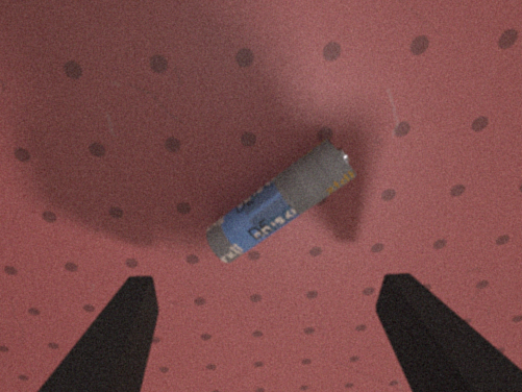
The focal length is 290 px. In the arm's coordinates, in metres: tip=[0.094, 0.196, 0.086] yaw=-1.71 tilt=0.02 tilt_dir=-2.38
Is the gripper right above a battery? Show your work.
Battery: at (280, 201)
Spot straight below the gripper: (260, 243)
Offset right in the picture: about 0.003 m
Offset up in the picture: about 0.027 m
Picture right, in the arm's axes = (cos(yaw), sin(yaw)) = (cos(-1.71), sin(-1.71)) = (-0.139, -0.990)
Picture up, in the arm's axes = (-sin(yaw), cos(yaw)) = (0.990, -0.139)
Move = offset right * picture right + offset up * picture up = 0.003 * (-0.139, -0.990) + 0.027 * (0.990, -0.139) = (0.026, -0.007) m
Target = tip + move = (0.094, 0.196) + (0.026, -0.007) = (0.120, 0.189) m
Length of the move = sqrt(0.026^2 + (-0.007)^2) = 0.027 m
Lined up (within 0.02 m)? 0.027 >= 0.02, so no
